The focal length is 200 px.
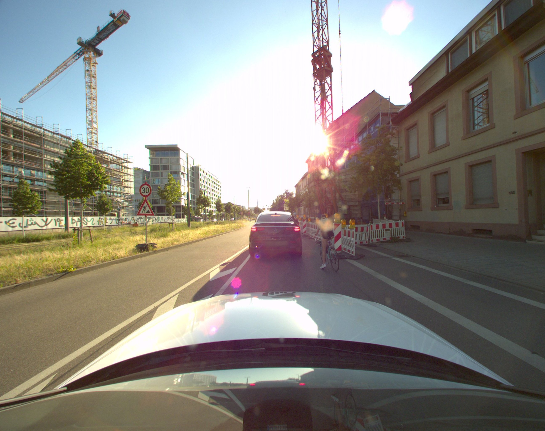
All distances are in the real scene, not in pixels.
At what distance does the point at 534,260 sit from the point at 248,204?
231ft

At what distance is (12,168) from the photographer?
36377 millimetres

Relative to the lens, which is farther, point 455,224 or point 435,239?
point 455,224

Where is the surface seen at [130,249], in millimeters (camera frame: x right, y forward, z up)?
(-6102, 8557, -1466)

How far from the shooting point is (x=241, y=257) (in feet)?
25.4

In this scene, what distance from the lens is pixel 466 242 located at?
29.3ft

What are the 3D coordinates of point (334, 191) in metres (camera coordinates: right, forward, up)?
(4.43, 15.41, 1.69)

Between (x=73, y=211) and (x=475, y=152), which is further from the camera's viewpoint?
(x=73, y=211)

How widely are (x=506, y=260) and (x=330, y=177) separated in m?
9.93

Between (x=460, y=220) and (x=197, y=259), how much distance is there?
13247 mm

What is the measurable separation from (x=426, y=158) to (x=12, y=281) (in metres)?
18.4

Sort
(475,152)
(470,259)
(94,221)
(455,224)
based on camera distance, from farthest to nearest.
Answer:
(94,221), (455,224), (475,152), (470,259)

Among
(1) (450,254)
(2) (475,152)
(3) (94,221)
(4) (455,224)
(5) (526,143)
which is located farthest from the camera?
(3) (94,221)

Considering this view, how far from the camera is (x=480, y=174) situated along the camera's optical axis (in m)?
9.96

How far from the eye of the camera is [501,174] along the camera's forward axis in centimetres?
892

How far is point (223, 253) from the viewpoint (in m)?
8.55

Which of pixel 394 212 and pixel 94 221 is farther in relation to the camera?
pixel 94 221

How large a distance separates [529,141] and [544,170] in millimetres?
1483

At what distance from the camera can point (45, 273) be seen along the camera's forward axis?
527 cm

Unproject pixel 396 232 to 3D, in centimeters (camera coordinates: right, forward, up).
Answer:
(647, 1094, -95)

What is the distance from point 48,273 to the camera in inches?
210

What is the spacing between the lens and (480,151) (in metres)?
9.74

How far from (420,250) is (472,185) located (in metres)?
5.49
